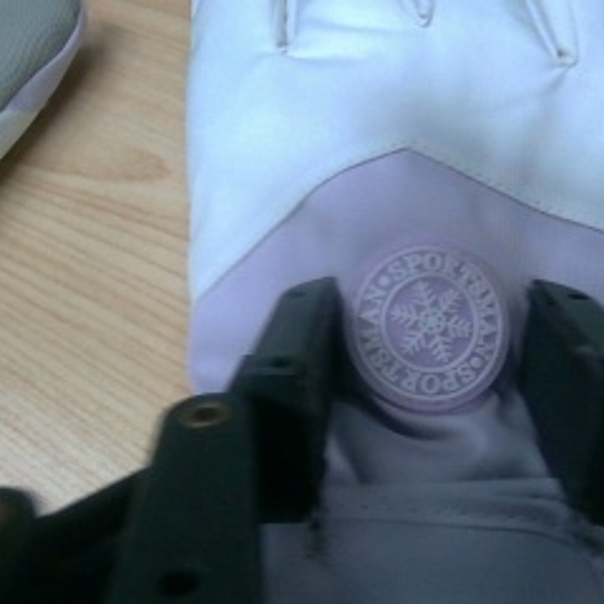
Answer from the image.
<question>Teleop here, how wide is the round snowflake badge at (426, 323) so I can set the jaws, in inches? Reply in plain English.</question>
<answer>Side to side, the width of the round snowflake badge at (426, 323) is about 1.0 in.</answer>
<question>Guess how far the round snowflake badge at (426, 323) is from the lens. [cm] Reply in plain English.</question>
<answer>The round snowflake badge at (426, 323) appears at a camera distance of 8.9 cm.</answer>
